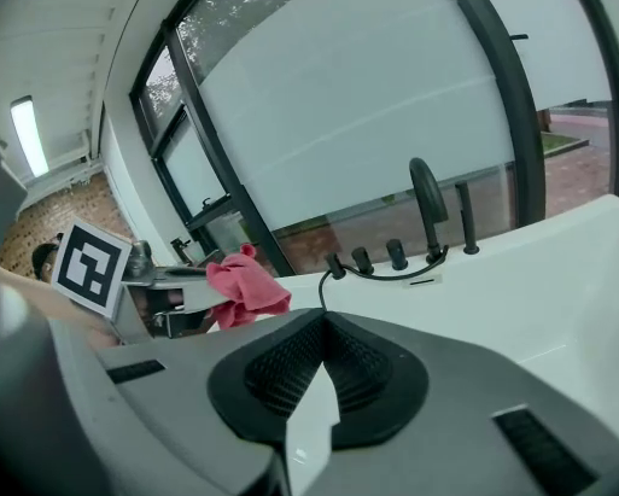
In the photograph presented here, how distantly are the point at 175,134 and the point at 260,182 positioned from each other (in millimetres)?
994

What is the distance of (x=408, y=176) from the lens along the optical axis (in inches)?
28.79

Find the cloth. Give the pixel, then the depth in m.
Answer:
(245, 286), 0.193 m

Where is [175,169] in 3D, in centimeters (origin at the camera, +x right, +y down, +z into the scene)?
(-130.1, -69.8, 145.1)

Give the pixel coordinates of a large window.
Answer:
(368, 82)

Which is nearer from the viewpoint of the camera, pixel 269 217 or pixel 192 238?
pixel 269 217

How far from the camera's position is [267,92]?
0.764m

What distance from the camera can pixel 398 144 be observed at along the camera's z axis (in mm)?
670

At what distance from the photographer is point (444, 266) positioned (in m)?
0.380

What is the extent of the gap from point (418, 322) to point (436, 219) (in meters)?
0.402

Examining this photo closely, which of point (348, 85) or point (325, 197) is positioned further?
point (325, 197)

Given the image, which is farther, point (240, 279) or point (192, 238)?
point (192, 238)

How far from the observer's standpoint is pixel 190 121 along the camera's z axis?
106.7 cm

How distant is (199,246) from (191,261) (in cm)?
14.3

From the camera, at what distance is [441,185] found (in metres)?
0.697

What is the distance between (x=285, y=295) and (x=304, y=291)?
0.428 m

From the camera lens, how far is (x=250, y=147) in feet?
3.297

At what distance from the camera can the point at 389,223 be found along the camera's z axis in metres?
0.957

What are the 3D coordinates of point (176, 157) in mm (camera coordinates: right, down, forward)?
(-1230, -770, 1351)
